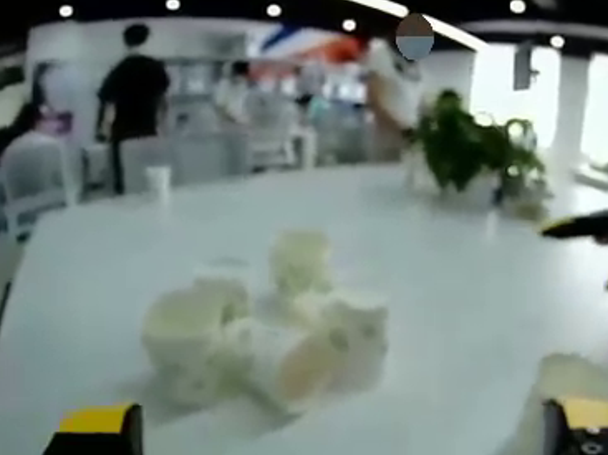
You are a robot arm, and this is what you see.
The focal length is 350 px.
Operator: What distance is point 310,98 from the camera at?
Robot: 470.3cm from the camera.
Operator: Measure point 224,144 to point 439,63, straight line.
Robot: Around 603.1cm.
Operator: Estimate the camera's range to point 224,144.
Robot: Roughly 113.9cm.
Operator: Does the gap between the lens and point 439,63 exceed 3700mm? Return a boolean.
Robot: true
